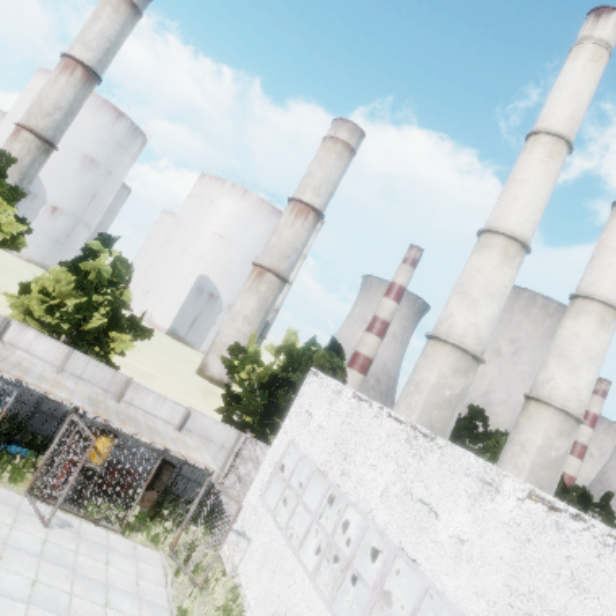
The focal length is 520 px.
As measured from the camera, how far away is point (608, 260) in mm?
29560

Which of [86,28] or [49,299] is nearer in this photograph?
[49,299]

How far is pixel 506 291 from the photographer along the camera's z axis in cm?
2657

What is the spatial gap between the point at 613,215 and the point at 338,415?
22044 millimetres

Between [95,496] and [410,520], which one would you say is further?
[95,496]

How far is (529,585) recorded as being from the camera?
34.2 ft

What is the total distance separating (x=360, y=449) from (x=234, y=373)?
14493 mm

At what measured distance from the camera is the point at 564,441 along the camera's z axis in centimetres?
2824

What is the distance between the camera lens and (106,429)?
17.8 m

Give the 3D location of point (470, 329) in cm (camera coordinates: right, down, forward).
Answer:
(771, 83, 2596)

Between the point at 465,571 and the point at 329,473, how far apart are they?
6483 millimetres

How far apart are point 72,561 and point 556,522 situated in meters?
12.7

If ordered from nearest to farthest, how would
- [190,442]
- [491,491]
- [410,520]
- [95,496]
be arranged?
[491,491]
[410,520]
[95,496]
[190,442]

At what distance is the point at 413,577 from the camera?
20.4 metres

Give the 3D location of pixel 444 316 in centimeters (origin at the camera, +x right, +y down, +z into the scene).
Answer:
(671, 22, 2677)

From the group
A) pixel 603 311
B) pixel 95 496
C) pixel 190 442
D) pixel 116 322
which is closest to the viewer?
pixel 95 496

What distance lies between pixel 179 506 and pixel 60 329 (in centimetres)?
945

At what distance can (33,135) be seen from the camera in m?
60.1

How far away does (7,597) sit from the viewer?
12.5 m

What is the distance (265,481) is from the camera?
21149mm

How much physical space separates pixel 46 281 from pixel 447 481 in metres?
18.6

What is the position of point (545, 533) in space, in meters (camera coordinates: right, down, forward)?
(4.33, 4.07, 10.58)

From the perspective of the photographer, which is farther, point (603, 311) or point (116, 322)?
point (603, 311)
